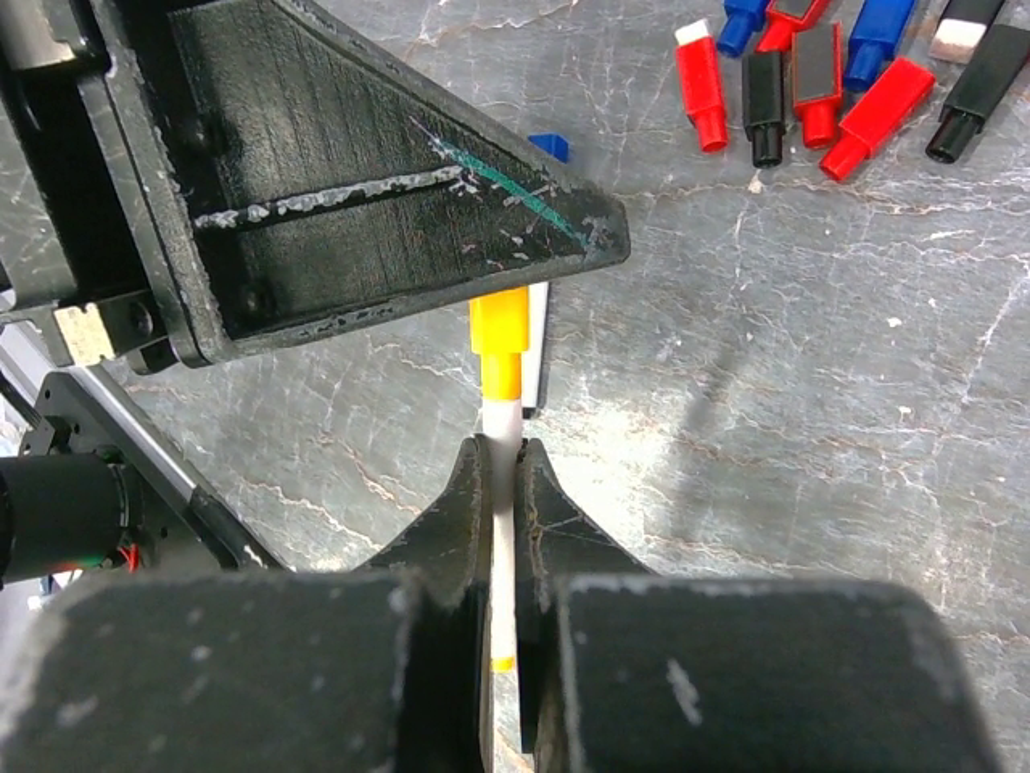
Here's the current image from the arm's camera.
<question>How wide is the red cap at (903,87) from the gripper's point of view?</question>
<answer>13 mm</answer>
<question>The red cap at (903,87) or the yellow-capped pen at (499,314): which one is nearer the camera?</question>
<answer>the yellow-capped pen</answer>
